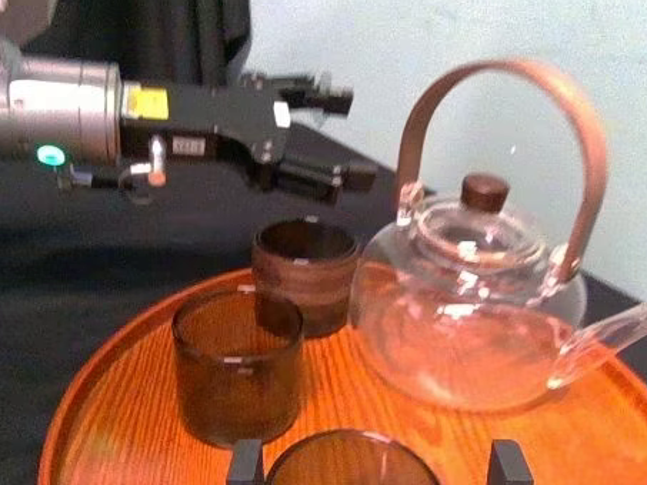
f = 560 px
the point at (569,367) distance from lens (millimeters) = 298
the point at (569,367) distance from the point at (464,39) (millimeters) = 414
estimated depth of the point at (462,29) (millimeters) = 602
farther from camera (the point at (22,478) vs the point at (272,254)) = point at (272,254)
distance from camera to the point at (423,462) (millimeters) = 206
